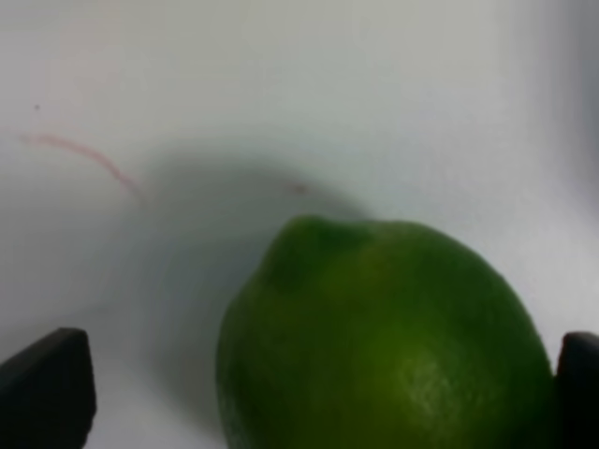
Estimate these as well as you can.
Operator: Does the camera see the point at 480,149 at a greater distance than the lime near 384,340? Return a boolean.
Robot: True
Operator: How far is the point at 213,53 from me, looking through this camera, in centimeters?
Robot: It's 13.4 centimeters away.
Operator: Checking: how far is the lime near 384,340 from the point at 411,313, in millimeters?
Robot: About 6 millimeters, straight-line.
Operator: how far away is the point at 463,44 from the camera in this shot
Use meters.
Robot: Depth: 0.147 meters.
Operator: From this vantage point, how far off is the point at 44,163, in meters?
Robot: 0.132 meters or so.
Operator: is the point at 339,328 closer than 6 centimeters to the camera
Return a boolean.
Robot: False
